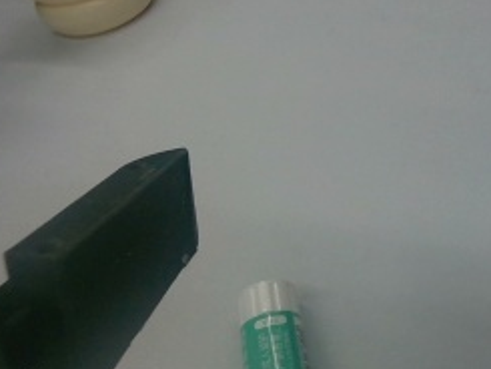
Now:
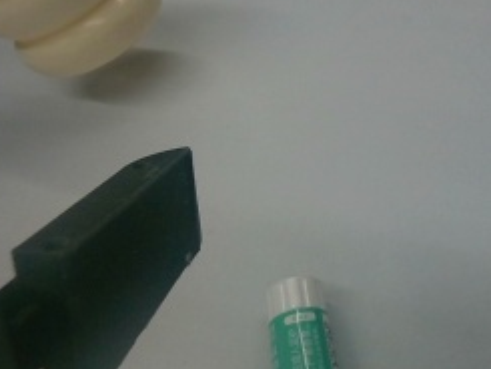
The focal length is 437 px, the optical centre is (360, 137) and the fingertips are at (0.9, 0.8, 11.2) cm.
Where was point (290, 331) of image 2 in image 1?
[261, 335]
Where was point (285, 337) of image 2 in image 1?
[256, 342]
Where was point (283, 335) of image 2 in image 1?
[254, 340]
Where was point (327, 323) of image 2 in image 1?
[299, 326]
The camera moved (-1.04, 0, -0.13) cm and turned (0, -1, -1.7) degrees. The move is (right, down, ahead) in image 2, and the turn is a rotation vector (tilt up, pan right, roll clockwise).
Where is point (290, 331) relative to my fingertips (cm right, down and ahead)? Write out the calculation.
In image 1: (261, 335)
Lens distortion: small
Corrected for the turn = (261, 335) rotated by (0, 1, 1.7) degrees = (263, 331)
Parallax in x = 263 - 290 = -27 px
Pixels from centre = 263 - 360 = -97 px
Depth = (focal length · move right - pixels from centre · move ahead) / parallax = (437 · (-1.04) - (-97) · (-0.13)) / (-27) = (-454.48 - 12.61) / (-27) = -467.09 / (-27) = 17.3 cm
Right of the camera = (x - centre x) · depth / focal length = (290 - 360) · 17.3 / 437 = -2.8 cm
Down from the camera = (y - centre y) · depth / focal length = (331 - 137) · 17.3 / 437 = 7.7 cm
From the fingertips = (right, down, depth) - fingertips = (-2.8, 7.7, 17.3) - (0.9, 0.8, 11.2) = (-3.7, 6.9, 6.1) cm
Between the fingers? no
